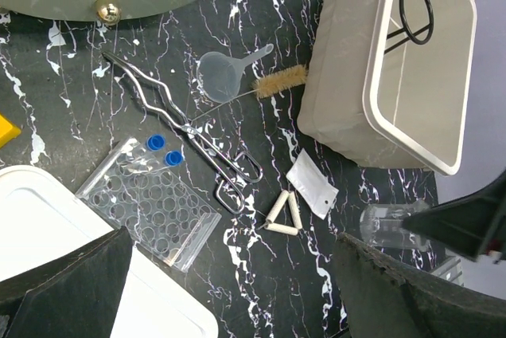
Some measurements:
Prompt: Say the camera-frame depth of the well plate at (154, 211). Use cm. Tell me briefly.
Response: Maybe 37.2 cm.

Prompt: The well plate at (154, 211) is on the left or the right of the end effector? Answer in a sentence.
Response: That's left.

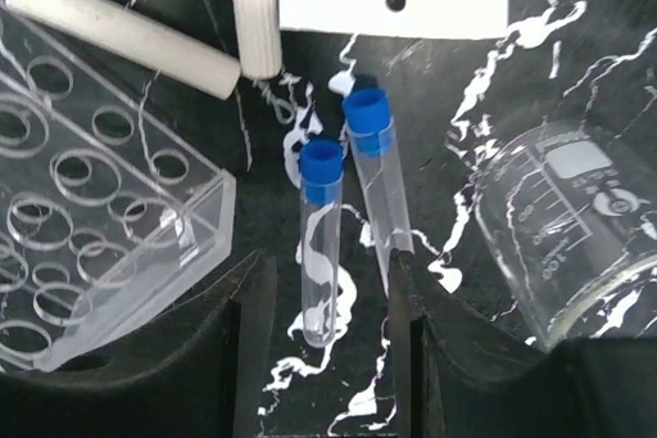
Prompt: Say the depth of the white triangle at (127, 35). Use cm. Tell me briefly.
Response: Maybe 13.5 cm.

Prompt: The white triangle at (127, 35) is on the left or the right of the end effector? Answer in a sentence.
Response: That's left.

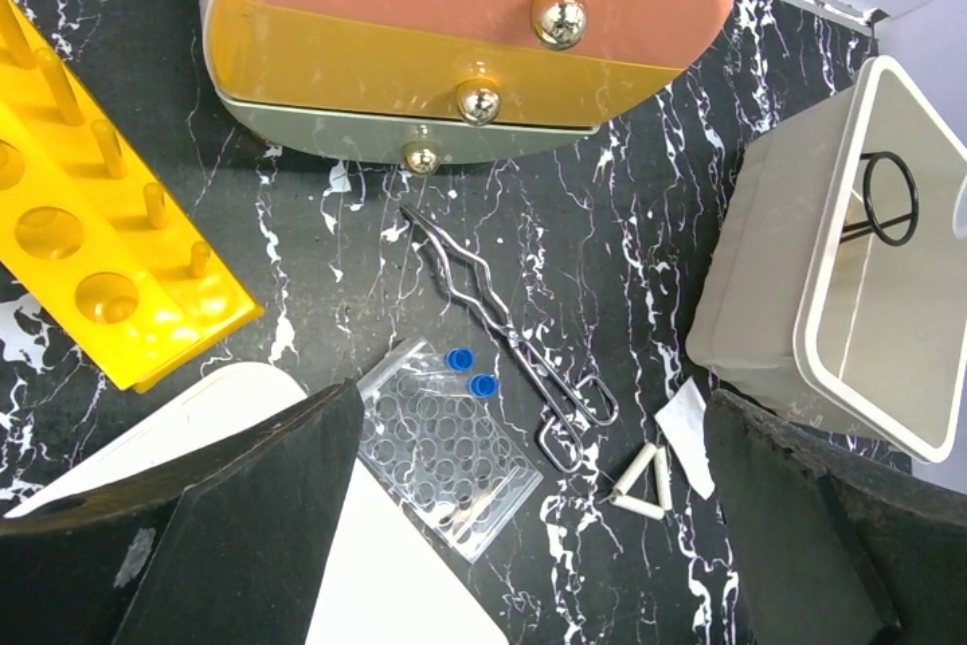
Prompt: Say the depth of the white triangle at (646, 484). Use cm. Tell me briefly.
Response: Maybe 49.7 cm.

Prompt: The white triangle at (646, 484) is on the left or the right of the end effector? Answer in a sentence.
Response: That's right.

